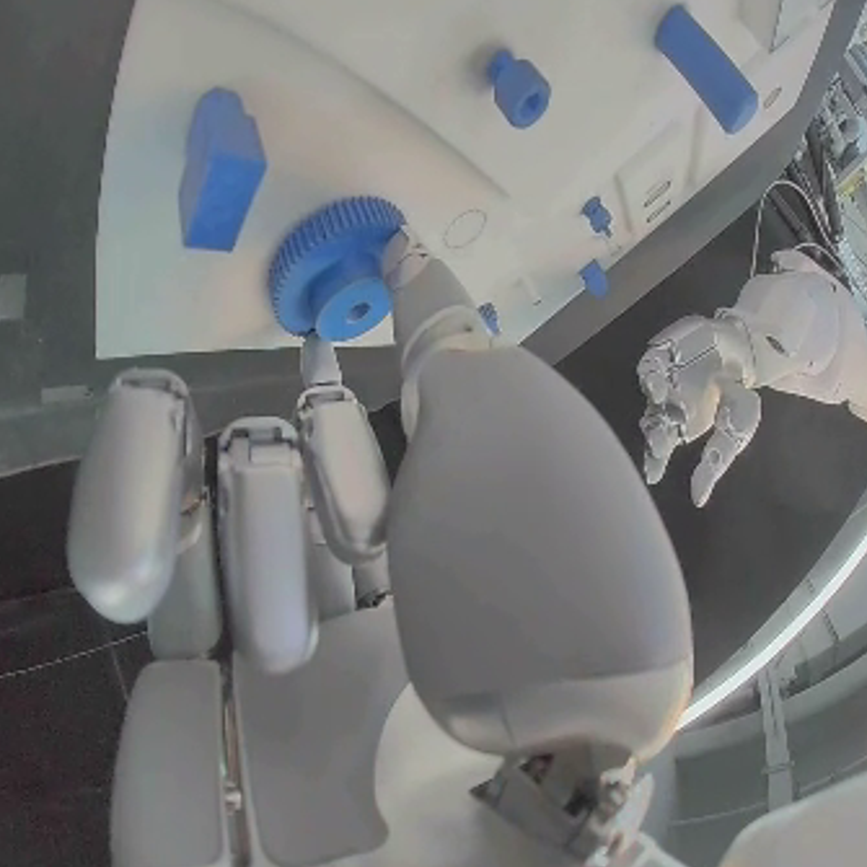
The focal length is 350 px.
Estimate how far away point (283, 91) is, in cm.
7.0
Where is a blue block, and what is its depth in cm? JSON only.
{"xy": [218, 166], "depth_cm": 5.4}
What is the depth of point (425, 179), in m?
0.120
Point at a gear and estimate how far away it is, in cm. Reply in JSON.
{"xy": [332, 273], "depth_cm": 11.5}
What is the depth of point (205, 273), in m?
0.105
